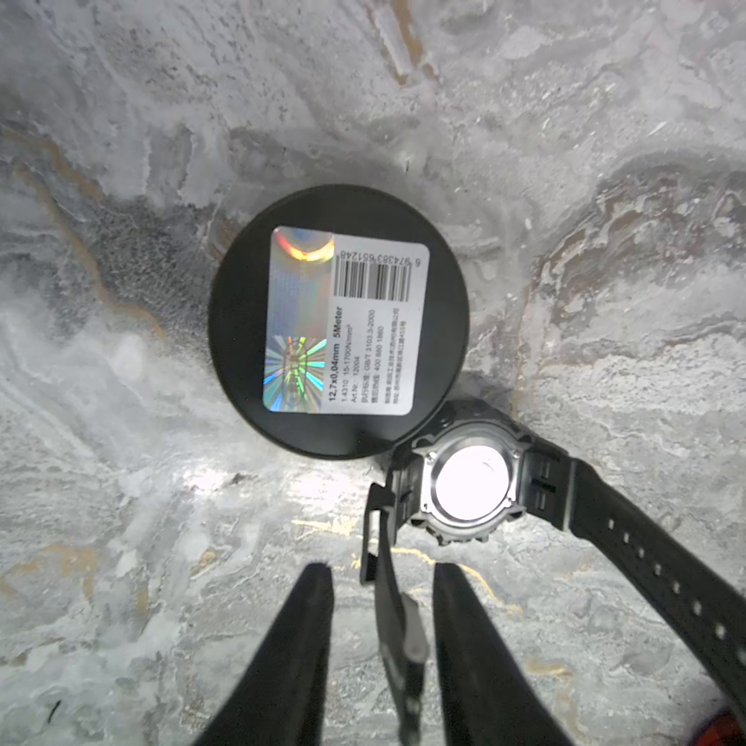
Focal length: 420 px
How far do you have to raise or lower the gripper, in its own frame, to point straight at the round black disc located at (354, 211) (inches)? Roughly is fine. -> 3 inches up
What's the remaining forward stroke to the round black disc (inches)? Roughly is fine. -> 3 inches
